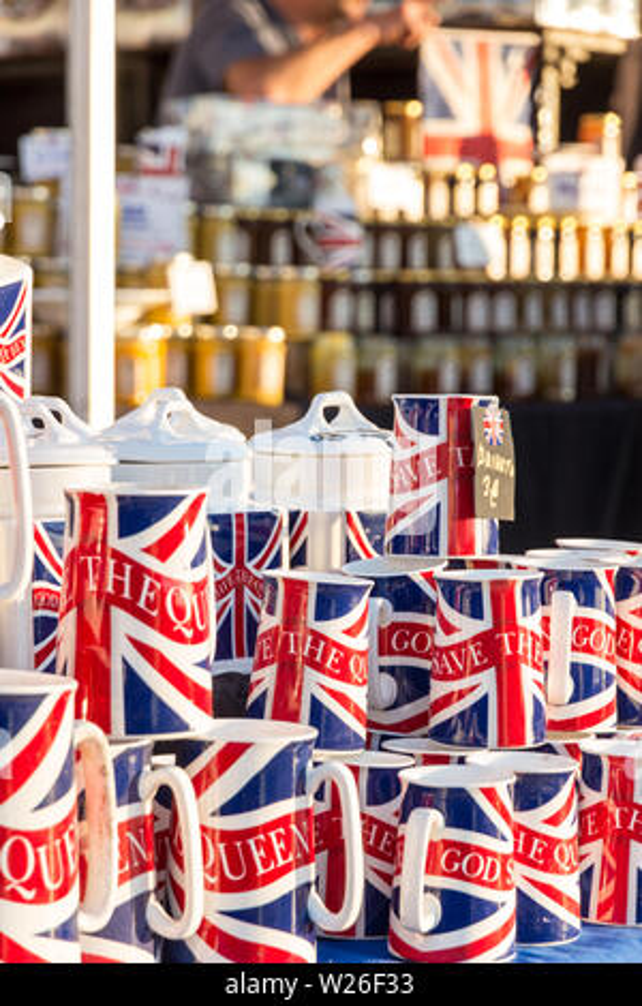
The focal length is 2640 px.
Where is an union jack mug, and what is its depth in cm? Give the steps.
Pixel: (138, 608)
Endpoints: (129, 484), (146, 735)
Span in the image = sqrt((146 - 129)^2 + (735 - 484)^2) = 252 px
Actual span ≈ 13.5 cm
Depth = focal length * actual span / span in the image = 2640 * 13.5 / 252 = 141.4 cm
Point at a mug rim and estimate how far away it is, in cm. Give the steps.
Pixel: (135, 489)
Endpoints: (65, 489), (208, 491)
Span in the image = sqrt((208 - 65)^2 + (491 - 489)^2) = 143 px
Actual span ≈ 7.9 cm
Depth = focal length * actual span / span in the image = 2640 * 7.9 / 143 = 145.8 cm
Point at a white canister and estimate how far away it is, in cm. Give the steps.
Pixel: (326, 478)
Endpoints: (319, 394), (332, 568)
Span in the image = sqrt((332 - 319)^2 + (568 - 394)^2) = 174 px
Actual span ≈ 11.7 cm
Depth = focal length * actual span / span in the image = 2640 * 11.7 / 174 = 177.5 cm
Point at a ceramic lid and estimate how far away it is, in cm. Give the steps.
Pixel: (172, 433)
Endpoints: (103, 431), (245, 439)
Span in the image = sqrt((245 - 103)^2 + (439 - 431)^2) = 142 px
Actual span ≈ 9.1 cm
Depth = focal length * actual span / span in the image = 2640 * 9.1 / 142 = 169.2 cm
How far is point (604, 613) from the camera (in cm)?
164.0
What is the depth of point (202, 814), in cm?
141.6
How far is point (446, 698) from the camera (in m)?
1.557
